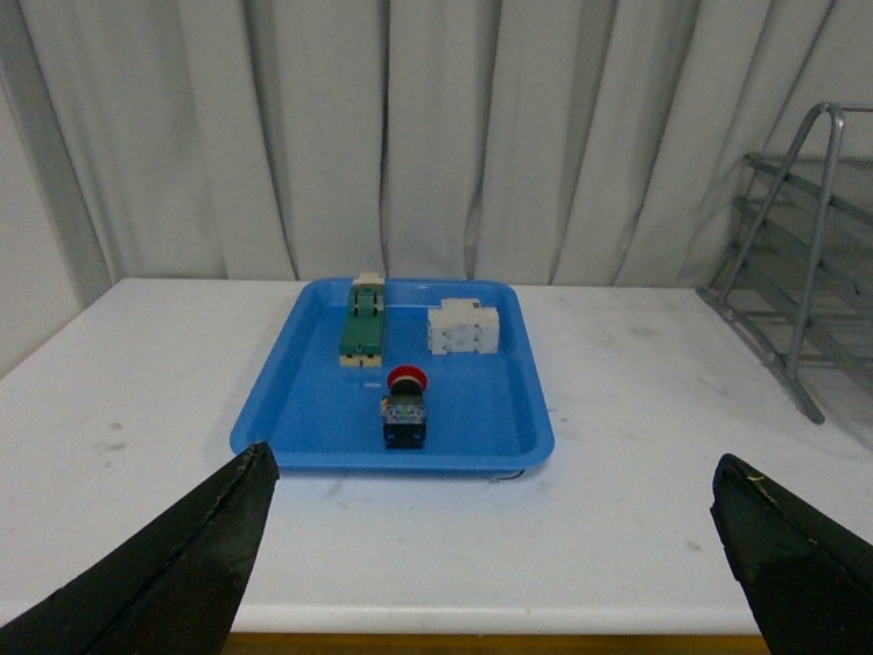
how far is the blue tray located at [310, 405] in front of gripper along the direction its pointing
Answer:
roughly 33.9 cm
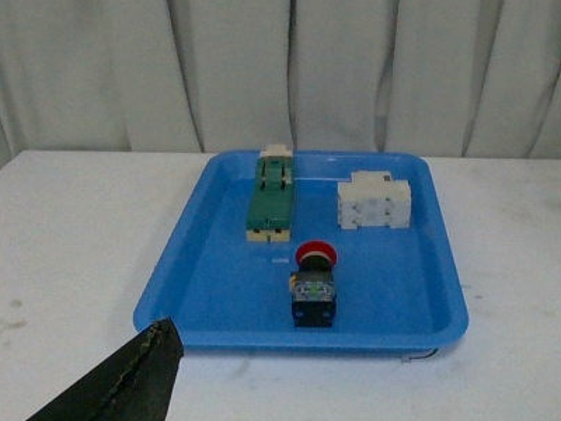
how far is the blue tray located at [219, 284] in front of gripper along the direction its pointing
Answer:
roughly 33.3 cm
